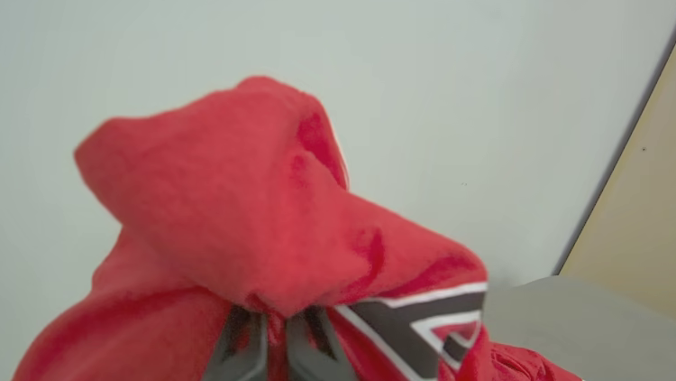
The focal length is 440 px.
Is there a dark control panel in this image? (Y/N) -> N.
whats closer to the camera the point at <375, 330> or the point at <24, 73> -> The point at <375, 330>.
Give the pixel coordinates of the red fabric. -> <230, 214>
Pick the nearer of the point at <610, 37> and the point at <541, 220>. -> The point at <610, 37>.
